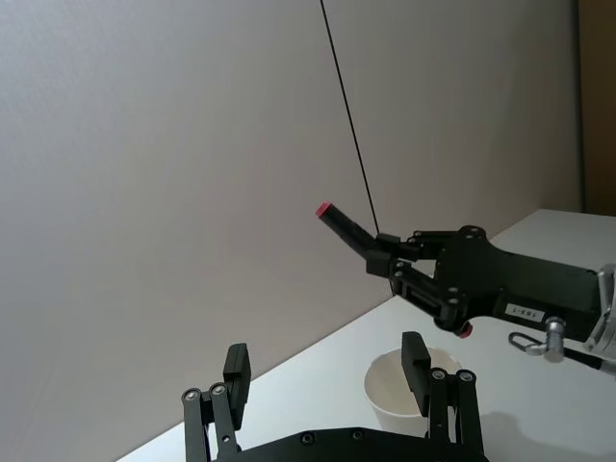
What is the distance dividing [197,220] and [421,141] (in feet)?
1.300

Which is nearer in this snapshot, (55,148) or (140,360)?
(55,148)

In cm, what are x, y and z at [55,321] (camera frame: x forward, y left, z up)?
(43.5, 29.4, -11.2)

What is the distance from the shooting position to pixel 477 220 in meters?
0.748

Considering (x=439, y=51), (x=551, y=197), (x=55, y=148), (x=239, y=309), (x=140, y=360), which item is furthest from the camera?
(x=551, y=197)

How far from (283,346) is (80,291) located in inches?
11.38

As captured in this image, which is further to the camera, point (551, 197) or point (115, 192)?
point (551, 197)

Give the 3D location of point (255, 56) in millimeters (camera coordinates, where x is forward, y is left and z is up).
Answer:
(498, 71, 223)

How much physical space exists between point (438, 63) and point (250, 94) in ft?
1.126

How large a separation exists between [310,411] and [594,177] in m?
0.827

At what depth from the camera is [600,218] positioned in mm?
738

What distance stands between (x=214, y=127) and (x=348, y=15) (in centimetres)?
26.3

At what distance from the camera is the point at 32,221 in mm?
411

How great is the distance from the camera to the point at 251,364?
559 mm

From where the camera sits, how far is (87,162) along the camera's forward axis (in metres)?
0.426

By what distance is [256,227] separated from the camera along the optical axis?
20.99 inches

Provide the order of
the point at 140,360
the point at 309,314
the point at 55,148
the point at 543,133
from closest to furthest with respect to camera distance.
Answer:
the point at 55,148
the point at 140,360
the point at 309,314
the point at 543,133

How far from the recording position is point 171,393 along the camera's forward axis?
1.673ft

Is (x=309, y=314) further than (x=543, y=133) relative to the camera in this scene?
No

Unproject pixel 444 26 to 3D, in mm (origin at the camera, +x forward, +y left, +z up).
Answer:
(633, -227, 335)

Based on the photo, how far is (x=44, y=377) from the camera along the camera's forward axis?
17.25 inches

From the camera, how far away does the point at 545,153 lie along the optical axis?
0.815 metres

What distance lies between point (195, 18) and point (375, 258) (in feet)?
1.254
